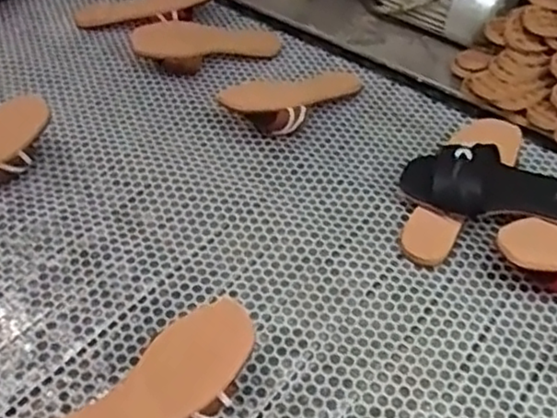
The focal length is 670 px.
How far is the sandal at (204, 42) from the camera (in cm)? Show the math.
Endpoints: (130, 35), (279, 51)
Real size ≈ 26.0 cm
Size in the image = √((279 - 130)² + (51 - 35)²) = 150 px
Depth = focal length · real size / size in the image = 670 · 26.0 / 150 = 116.1 cm
